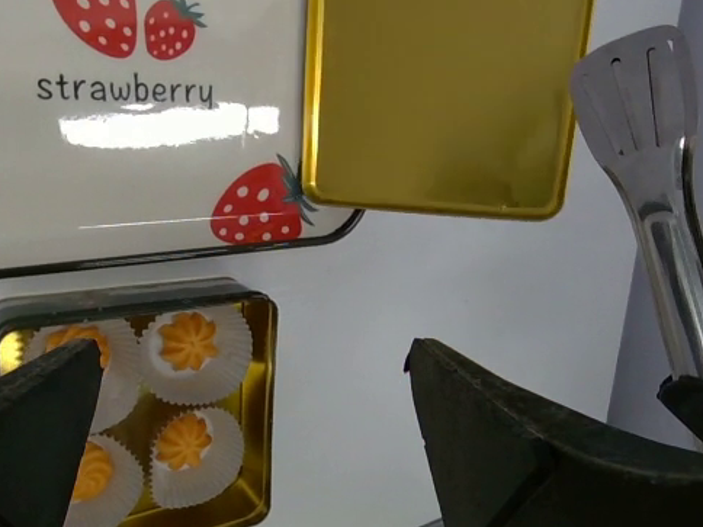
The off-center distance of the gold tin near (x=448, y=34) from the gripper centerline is 11.3 centimeters to the right.
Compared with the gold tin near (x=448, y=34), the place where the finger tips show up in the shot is lower.
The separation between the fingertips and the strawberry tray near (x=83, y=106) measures 24.3 centimeters.
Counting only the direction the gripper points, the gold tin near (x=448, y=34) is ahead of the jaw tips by 25.7 centimeters.
